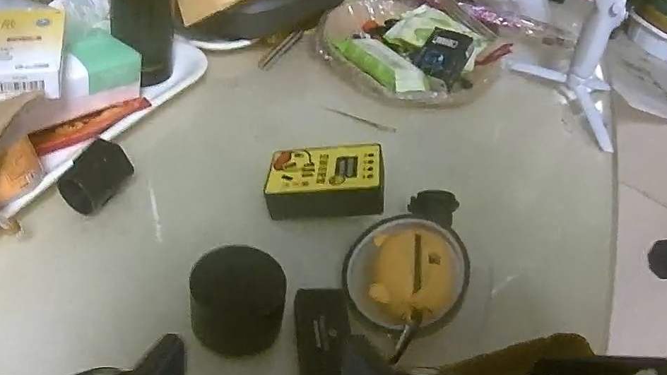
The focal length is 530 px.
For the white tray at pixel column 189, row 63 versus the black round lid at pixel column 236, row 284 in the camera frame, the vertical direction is up.
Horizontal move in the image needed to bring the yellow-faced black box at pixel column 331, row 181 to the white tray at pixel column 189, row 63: left.
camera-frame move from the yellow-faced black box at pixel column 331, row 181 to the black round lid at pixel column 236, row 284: 0.064 m left, 0.066 m down and 0.073 m back
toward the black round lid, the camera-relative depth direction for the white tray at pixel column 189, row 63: closer
